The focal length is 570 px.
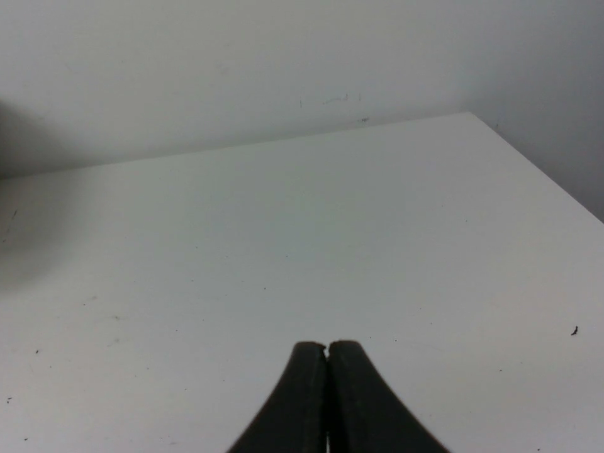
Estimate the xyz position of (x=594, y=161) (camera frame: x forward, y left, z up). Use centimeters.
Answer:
(69.0, -35.2, 7.8)

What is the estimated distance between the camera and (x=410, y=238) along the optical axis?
42.7 cm

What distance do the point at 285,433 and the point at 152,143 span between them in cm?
52.6

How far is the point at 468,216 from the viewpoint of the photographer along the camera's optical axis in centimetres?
44.7

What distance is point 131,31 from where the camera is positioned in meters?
0.512

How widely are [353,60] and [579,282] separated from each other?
1.003ft

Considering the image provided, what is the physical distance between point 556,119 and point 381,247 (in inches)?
13.70

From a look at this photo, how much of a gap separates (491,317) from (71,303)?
276 mm

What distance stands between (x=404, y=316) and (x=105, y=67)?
35.6cm

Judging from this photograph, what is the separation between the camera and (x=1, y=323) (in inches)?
14.86

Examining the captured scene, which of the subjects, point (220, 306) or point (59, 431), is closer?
point (59, 431)

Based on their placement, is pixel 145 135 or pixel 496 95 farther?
pixel 496 95

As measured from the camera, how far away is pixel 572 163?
68.4 centimetres

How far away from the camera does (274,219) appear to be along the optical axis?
46.1 centimetres

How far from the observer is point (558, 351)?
32.6 cm

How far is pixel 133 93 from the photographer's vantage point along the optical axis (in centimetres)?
54.2

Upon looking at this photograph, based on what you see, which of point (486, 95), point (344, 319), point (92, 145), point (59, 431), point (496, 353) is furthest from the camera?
point (486, 95)

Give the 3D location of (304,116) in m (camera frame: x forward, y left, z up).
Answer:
(0.586, -0.002, 0.112)

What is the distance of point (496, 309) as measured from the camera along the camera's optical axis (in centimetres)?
35.7

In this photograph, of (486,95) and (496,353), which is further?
(486,95)

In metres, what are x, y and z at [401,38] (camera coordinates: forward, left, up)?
(0.561, -0.097, 0.183)

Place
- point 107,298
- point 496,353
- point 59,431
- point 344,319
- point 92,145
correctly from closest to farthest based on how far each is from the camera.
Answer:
point 59,431, point 496,353, point 344,319, point 107,298, point 92,145

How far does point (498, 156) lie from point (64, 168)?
0.418 m
